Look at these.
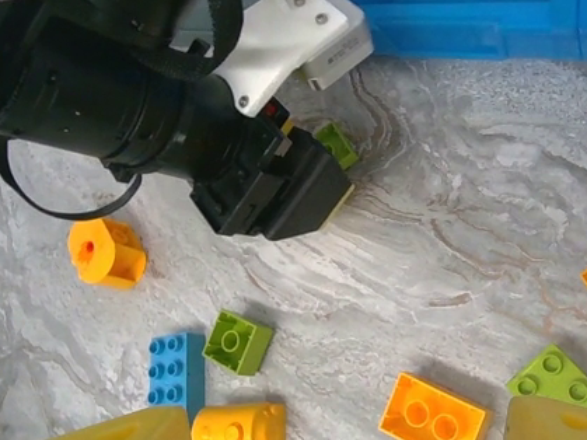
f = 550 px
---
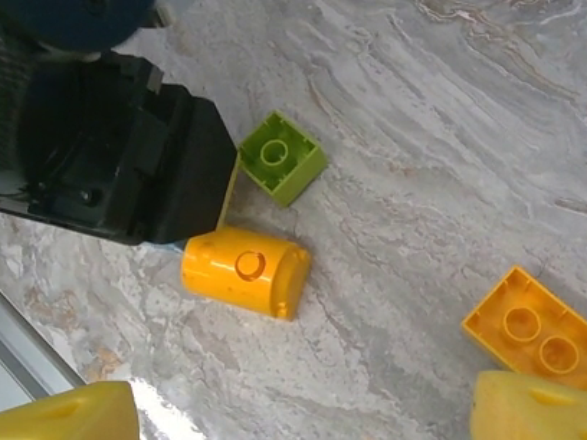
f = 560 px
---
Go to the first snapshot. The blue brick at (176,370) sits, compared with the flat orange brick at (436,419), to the left in the photo.
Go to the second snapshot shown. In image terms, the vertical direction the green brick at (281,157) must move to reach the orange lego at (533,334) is down.
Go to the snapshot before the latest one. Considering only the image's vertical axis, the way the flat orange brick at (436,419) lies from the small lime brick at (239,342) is down.
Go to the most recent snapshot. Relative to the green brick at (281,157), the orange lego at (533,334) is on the right in the image.
